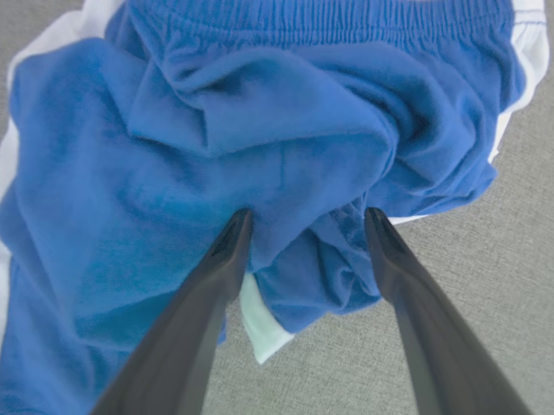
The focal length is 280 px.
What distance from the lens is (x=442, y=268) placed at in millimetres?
135

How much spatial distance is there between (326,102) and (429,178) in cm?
5.0

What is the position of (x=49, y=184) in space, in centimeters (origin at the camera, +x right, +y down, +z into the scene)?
(-8.3, -0.9, 10.5)

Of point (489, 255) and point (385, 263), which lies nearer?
point (385, 263)

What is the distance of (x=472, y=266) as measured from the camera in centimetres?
13.4

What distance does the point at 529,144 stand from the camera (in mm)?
130

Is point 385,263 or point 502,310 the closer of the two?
point 385,263

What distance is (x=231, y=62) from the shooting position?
0.305ft

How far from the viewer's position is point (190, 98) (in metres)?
0.10

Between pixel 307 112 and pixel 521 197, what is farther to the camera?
pixel 521 197

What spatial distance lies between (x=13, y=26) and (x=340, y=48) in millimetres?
167

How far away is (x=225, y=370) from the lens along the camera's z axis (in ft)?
0.47

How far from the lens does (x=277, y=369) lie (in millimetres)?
142

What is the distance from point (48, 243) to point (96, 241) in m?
0.02

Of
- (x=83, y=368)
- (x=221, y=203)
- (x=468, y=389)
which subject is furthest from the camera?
(x=83, y=368)

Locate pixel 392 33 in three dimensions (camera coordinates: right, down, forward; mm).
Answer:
(45, -68, 103)

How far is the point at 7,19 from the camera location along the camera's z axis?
0.14m

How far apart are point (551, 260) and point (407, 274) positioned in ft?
0.41

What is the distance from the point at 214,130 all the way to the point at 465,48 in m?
0.10

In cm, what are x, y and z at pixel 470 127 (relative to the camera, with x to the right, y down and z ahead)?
(7.3, -3.1, 10.0)

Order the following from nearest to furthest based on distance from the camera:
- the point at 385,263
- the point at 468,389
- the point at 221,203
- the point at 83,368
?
the point at 468,389, the point at 385,263, the point at 221,203, the point at 83,368

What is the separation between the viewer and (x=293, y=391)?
0.14 metres

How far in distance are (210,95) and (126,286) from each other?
0.07 meters
